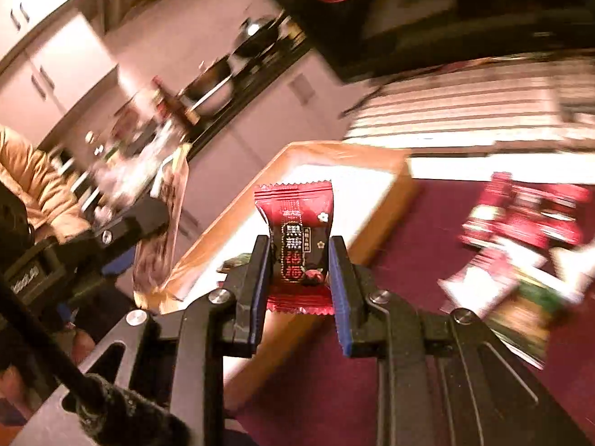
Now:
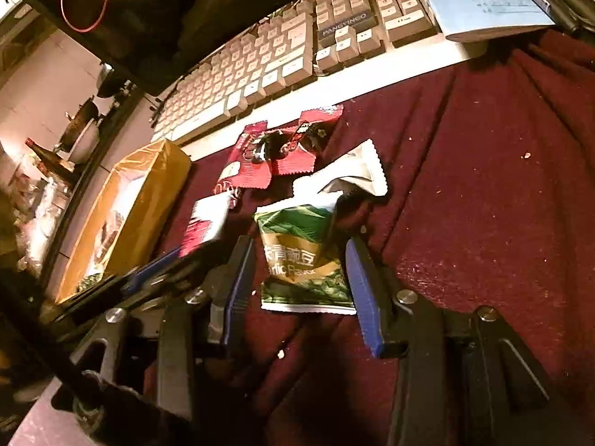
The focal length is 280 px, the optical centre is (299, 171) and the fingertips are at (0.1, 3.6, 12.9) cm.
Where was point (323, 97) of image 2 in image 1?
[570, 174]
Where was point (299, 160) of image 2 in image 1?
[564, 230]
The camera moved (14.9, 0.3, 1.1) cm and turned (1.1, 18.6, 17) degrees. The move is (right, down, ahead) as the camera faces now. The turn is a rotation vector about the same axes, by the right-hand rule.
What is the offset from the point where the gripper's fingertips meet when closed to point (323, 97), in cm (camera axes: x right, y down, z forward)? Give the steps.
Match in image 1: (570, 174)
Lens distortion: too large to triangulate
Depth ≈ 21.5 cm
Right of the camera ≈ 1.9 cm
Down from the camera ≈ -5.9 cm
From the fingertips = (right, down, depth) - fingertips = (1.9, -5.9, 21.5) - (0.1, 3.6, 12.9) = (1.8, -9.5, 8.6) cm
Would closing now pinch that exact spot? no
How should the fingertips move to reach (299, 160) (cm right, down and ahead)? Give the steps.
Match in image 1: (564, 230)
Lens distortion: too large to triangulate
Depth ≈ 17.0 cm
Right of the camera = (x - centre x) · depth / focal length = (299 - 299) · 17.0 / 280 = 0.0 cm
Down from the camera = (y - centre y) · depth / focal length = (160 - 171) · 17.0 / 280 = -0.7 cm
From the fingertips = (right, down, depth) - fingertips = (0.0, -0.7, 17.0) - (0.1, 3.6, 12.9) = (-0.1, -4.3, 4.1) cm
Would closing now pinch that exact spot? no
